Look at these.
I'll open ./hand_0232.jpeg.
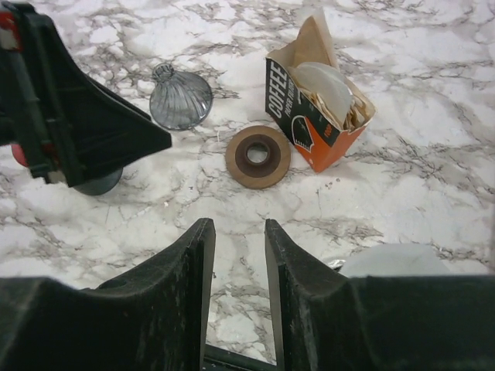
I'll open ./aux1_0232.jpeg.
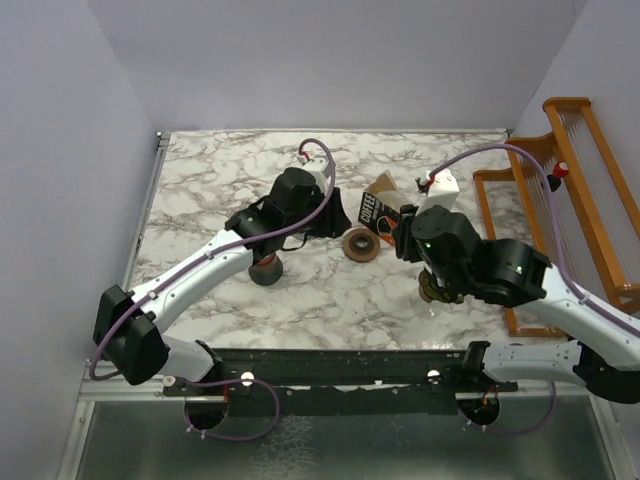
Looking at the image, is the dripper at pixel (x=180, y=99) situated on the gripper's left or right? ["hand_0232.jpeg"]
Left, judging by the image.
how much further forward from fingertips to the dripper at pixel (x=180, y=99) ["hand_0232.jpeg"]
About 364 millimeters.
